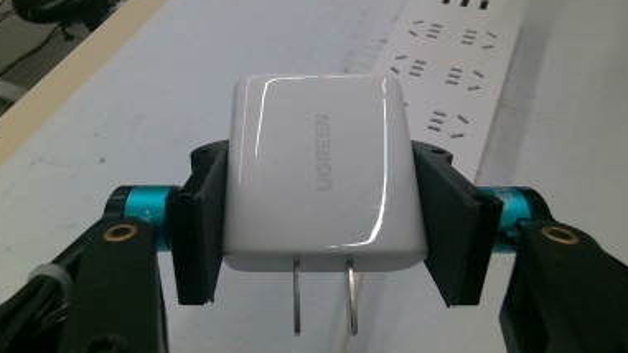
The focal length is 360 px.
- which way does the power strip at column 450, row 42 need to move to get to the glossy white square plug-in charger? left or right? Answer in JSON.
- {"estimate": "left"}
- Compared with the glossy white square plug-in charger, is the power strip closer to the camera or farther from it? Answer in JSON.
- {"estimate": "farther"}
- Ignoring left and right, is the power strip up or down from the glossy white square plug-in charger in the picture? Answer in JSON.
- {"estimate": "up"}
- Does the glossy white square plug-in charger measure more than 0.03 m in width? Answer in JSON.
- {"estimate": true}
